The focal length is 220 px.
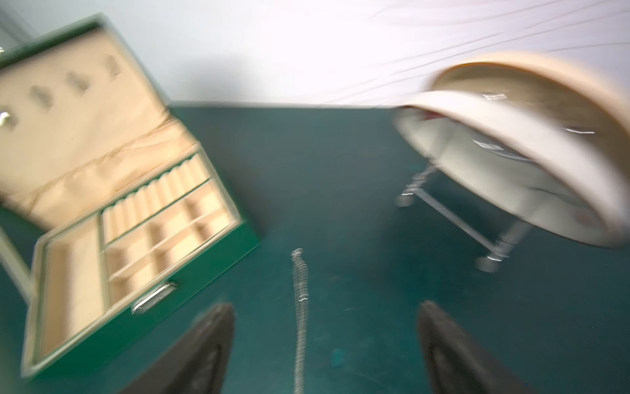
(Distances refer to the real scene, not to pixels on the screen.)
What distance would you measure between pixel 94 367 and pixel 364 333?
0.310 m

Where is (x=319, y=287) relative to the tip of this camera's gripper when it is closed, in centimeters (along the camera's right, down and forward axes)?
(0.1, 5.6, 17.9)

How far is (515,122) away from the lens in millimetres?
132

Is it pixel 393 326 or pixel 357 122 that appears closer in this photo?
pixel 393 326

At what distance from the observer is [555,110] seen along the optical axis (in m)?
0.145

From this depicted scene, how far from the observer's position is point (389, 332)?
0.784 feet

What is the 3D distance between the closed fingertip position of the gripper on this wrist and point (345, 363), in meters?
0.177

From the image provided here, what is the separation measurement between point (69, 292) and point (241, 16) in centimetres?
43.7

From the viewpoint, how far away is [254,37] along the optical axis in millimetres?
399

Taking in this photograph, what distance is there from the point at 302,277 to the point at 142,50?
21.53 inches

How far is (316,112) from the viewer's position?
47.2 centimetres

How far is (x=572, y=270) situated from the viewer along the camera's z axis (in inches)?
9.80

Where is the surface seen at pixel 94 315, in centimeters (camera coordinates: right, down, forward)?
(-24.0, 12.1, 23.7)

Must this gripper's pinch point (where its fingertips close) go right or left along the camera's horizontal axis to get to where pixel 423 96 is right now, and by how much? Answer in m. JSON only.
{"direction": "right", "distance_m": 0.080}

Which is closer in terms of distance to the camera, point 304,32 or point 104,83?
point 104,83

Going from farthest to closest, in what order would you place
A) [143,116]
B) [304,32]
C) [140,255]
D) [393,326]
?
[304,32]
[143,116]
[140,255]
[393,326]

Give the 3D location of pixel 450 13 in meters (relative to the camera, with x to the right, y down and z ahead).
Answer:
(0.193, -0.245, 0.319)

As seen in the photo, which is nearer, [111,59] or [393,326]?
[393,326]

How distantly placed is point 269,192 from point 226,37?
28.5 cm

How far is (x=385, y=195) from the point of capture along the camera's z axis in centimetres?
33.3

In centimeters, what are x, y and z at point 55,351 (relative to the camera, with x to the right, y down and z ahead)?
(-26.0, 14.5, 21.9)

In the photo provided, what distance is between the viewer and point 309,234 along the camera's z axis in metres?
0.315

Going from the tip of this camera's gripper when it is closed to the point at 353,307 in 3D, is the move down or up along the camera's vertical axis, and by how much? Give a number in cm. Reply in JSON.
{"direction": "down", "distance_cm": 7.1}

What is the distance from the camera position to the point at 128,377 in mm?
250

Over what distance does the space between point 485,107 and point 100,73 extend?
0.424 m

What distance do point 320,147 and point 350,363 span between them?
1.008 feet

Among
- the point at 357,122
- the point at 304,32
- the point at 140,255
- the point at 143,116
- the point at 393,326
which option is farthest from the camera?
the point at 357,122
